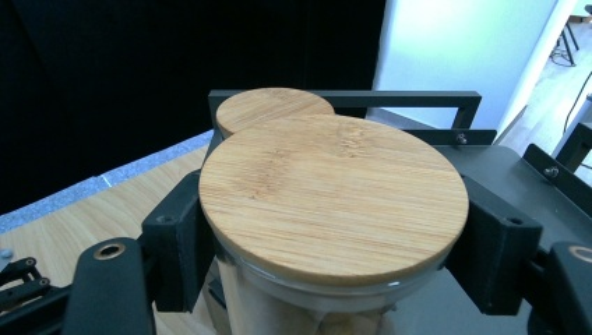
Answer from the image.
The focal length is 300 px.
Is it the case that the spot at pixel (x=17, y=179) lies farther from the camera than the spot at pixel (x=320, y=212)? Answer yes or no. Yes.
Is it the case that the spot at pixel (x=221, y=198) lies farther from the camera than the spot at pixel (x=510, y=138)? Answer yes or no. No.
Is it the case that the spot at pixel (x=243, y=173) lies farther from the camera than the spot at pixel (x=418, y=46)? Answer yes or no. No.
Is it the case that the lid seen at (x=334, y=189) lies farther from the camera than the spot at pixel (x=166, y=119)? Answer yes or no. No.
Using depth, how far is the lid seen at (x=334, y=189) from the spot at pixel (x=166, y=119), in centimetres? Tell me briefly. Best guess: 115 cm.
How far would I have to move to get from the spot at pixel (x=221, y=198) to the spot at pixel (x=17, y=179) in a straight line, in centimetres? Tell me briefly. Somewhere around 115 cm.
